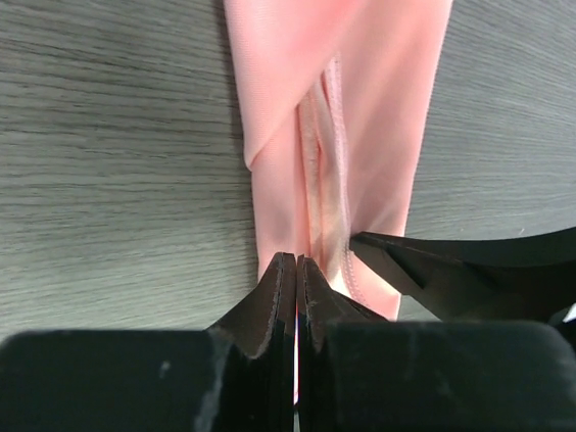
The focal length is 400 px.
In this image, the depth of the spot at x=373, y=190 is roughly 19 cm.
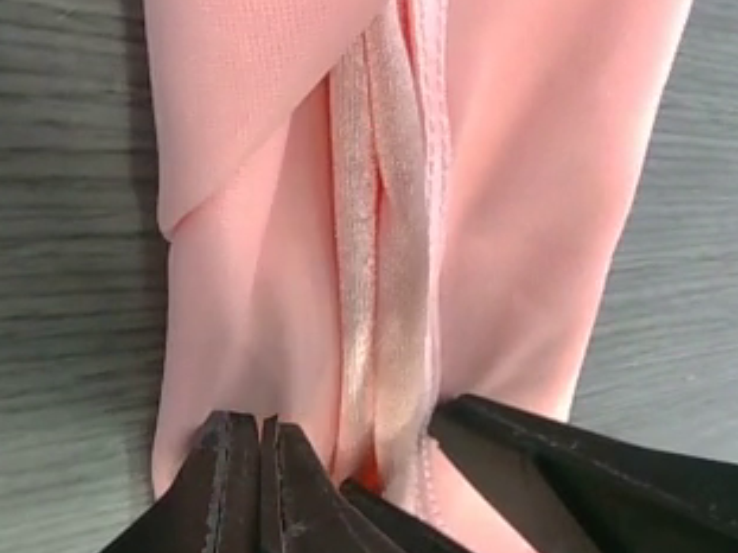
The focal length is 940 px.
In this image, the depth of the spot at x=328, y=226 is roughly 14 cm.
